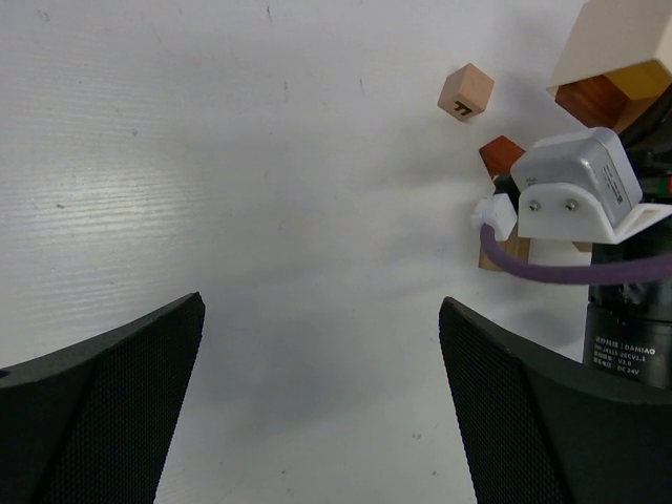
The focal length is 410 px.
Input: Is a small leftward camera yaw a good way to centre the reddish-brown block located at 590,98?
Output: no
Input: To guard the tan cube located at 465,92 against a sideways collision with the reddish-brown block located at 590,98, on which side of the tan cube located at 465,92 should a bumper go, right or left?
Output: right
